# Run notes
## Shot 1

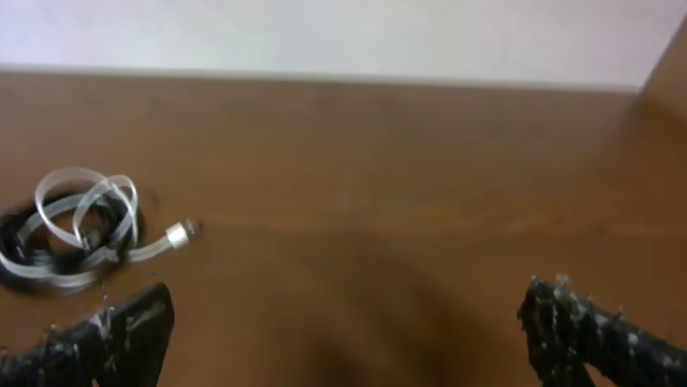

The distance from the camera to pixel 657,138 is 0.485 metres.
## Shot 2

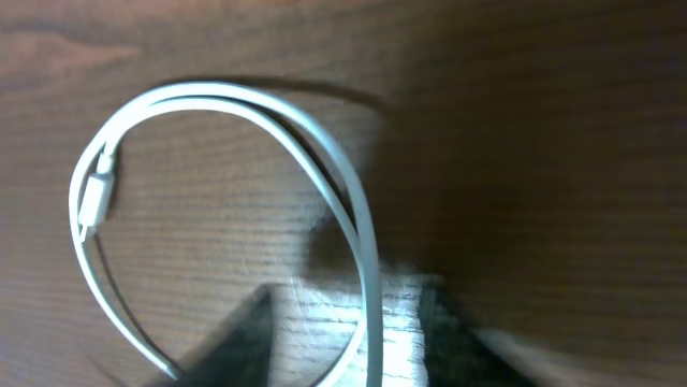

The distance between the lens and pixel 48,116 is 0.127 metres.
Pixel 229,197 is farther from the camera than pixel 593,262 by 0.029 metres.
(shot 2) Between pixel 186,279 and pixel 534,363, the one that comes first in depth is pixel 534,363.
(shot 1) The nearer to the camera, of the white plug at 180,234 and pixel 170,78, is the white plug at 180,234.
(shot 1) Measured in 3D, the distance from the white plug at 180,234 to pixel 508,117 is 0.461 metres.
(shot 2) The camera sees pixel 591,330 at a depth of 0.084 metres.
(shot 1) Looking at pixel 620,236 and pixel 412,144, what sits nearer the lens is pixel 620,236.
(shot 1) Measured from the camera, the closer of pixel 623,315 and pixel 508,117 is pixel 623,315.
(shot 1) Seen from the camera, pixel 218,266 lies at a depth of 0.280 metres.
